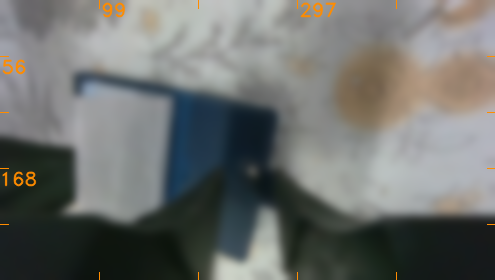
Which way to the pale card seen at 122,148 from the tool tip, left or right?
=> Left
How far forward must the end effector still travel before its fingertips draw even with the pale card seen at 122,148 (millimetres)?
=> 15 millimeters
